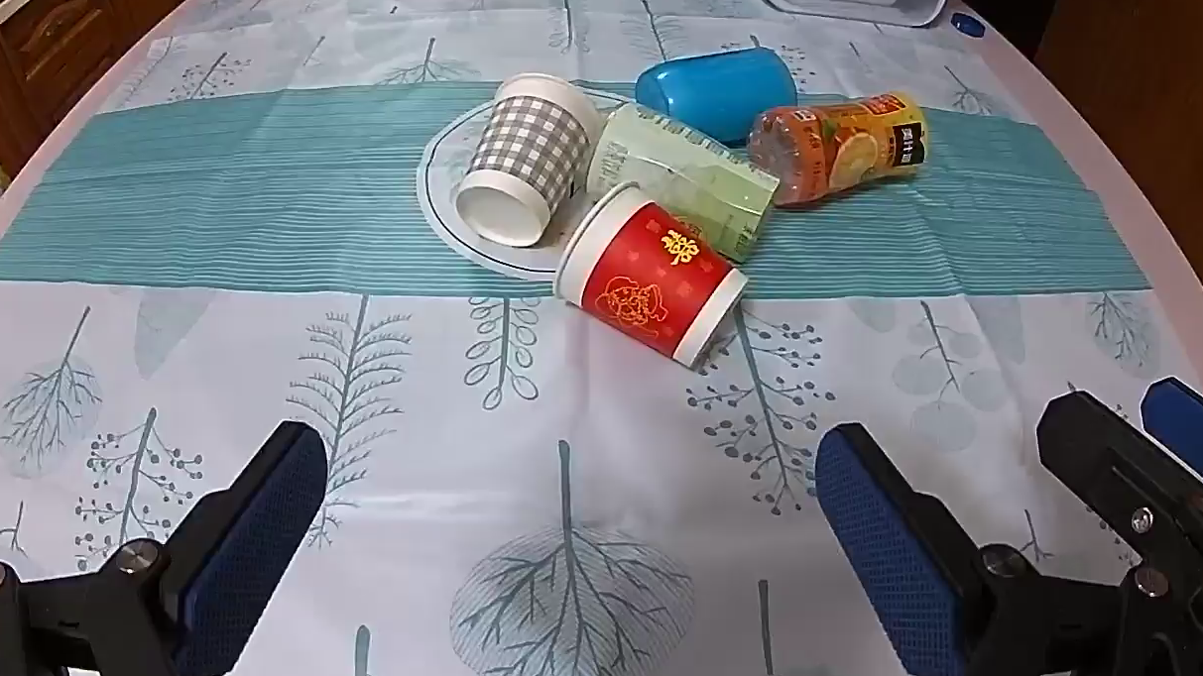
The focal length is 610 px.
To tow the blue bottle cap seen at [970, 25] over to the red paper cup seen at [653, 275], which way should the robot drag it, right or left?
A) left
B) right
Answer: A
If a second camera were placed far out along the first camera's view direction, facing back at it, which object would it see as closer, the blue bottle cap seen at [970, 25] or the red paper cup seen at [653, 275]?
A) the blue bottle cap
B) the red paper cup
Answer: A
Nudge the blue bottle cap seen at [970, 25] a little leftward in the picture: are the red paper cup seen at [653, 275] and the blue bottle cap seen at [970, 25] then further apart or closer together?
A) further apart
B) closer together
Answer: B
If the camera had to face away from the orange juice bottle seen at [846, 146], which way would it rotate, right or left?
A) left
B) right
Answer: A
If a photographer sorted just the grey checked cup seen at [524, 164] and the blue bottle cap seen at [970, 25] into near and far layers, would the blue bottle cap seen at [970, 25] go in the foreground or the background?
A) the background
B) the foreground
Answer: A
